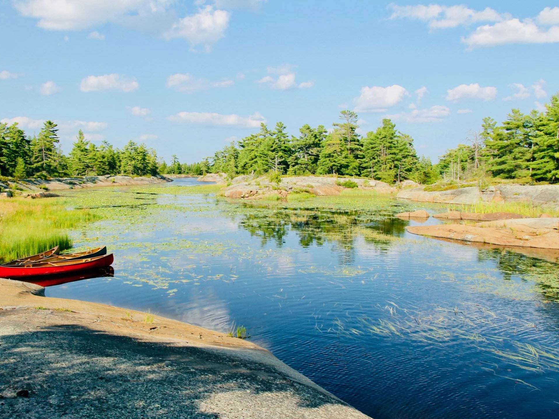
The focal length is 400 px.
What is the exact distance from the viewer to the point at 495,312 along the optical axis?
12.2m

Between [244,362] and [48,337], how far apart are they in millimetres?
3407

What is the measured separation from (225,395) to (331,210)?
37351mm

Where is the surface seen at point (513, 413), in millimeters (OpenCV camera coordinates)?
(3971, 3494, 7101)

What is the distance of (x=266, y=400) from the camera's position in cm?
541

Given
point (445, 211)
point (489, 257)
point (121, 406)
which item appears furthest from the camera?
point (445, 211)

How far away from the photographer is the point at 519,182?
5165cm

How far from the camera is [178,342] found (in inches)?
305

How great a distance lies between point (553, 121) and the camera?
48.6 meters

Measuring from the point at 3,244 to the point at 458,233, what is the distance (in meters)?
25.6

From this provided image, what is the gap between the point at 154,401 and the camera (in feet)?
15.7

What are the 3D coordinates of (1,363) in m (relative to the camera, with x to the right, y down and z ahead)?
(-3.76, 2.09, 5.14)

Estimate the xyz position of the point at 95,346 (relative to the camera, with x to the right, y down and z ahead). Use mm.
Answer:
(-3099, 2300, 6489)

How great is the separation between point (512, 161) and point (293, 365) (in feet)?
195

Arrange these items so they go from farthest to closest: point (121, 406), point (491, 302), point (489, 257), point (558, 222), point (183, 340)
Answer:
point (558, 222)
point (489, 257)
point (491, 302)
point (183, 340)
point (121, 406)

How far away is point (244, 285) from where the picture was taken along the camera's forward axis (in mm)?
14477

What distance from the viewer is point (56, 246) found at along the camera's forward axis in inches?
656

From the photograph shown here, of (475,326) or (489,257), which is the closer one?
(475,326)

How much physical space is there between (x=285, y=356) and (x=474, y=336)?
16.3ft

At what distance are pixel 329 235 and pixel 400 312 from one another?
14338mm

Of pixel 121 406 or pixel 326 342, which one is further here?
pixel 326 342

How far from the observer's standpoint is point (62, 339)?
6572mm

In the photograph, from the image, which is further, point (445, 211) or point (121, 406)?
point (445, 211)
